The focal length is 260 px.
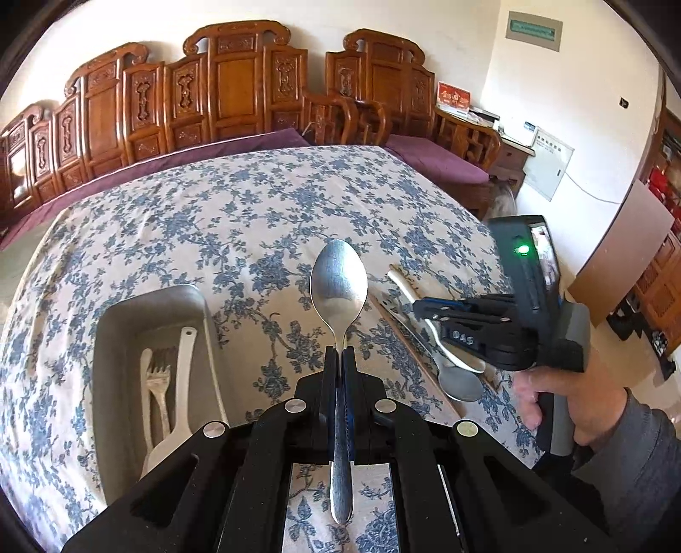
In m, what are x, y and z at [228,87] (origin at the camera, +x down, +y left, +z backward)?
(-0.938, 0.519, -0.864)

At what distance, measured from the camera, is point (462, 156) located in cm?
118.6

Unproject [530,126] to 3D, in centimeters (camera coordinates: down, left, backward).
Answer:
(-105.4, -122.8, -109.7)

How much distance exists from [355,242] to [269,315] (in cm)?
16.8

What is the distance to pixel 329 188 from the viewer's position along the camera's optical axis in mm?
475

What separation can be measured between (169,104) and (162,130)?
5.21 inches

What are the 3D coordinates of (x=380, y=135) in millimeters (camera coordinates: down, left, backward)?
(-526, -137, -776)

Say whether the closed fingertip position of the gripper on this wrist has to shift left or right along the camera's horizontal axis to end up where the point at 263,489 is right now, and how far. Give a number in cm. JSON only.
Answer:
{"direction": "left", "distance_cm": 1.7}

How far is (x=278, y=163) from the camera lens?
0.54 m

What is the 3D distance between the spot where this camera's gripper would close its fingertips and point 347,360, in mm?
22

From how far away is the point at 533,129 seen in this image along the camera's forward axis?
1086mm

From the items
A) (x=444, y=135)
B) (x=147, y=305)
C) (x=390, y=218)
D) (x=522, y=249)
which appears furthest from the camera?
(x=444, y=135)

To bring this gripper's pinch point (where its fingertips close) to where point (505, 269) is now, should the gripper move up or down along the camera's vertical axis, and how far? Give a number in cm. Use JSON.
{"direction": "up", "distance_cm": 4.8}

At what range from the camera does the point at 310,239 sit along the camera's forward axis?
1.185ft

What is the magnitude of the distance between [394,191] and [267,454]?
52.8 cm

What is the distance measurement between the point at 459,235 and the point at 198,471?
1.544 ft

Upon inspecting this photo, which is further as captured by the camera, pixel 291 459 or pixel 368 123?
pixel 368 123

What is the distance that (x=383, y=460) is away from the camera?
0.210ft

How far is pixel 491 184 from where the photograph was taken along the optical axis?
42.92 inches

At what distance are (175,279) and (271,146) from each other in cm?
85.8

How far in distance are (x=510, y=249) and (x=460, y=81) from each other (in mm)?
1947

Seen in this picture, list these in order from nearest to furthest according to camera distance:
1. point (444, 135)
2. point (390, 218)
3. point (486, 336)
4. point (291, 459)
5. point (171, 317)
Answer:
point (291, 459) < point (486, 336) < point (171, 317) < point (390, 218) < point (444, 135)

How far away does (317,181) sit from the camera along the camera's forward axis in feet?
1.62

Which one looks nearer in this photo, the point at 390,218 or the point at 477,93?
the point at 390,218

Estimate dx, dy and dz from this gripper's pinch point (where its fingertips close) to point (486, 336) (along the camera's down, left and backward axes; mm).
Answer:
(-1, -106, -36)

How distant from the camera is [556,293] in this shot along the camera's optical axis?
0.14 meters

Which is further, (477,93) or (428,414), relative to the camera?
(477,93)
